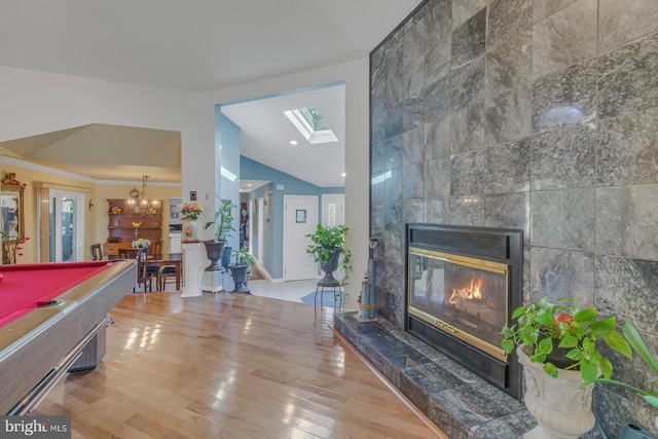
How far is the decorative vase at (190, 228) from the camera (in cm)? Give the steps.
Endpoints: (189, 219), (189, 241)
Physical size ≈ 31.5 cm
Size in the image = 241 − 219 = 22 px
Focal length ≈ 310 px
Depth = focal length × physical size / size in the image = 310 × 31.5 / 22 = 443.9 cm
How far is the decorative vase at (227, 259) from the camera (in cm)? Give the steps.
Endpoints: (228, 246), (224, 269)
Physical size ≈ 38.1 cm
Size in the image = √((228 − 224)² + (269 − 246)²) = 23 px
Depth = focal length × physical size / size in the image = 310 × 38.1 / 23 = 513.5 cm
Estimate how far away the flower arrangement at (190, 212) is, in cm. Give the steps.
Endpoints: (178, 211), (203, 211)
Physical size ≈ 34.2 cm
Size in the image = 203 − 178 = 25 px
Depth = focal length × physical size / size in the image = 310 × 34.2 / 25 = 424.1 cm
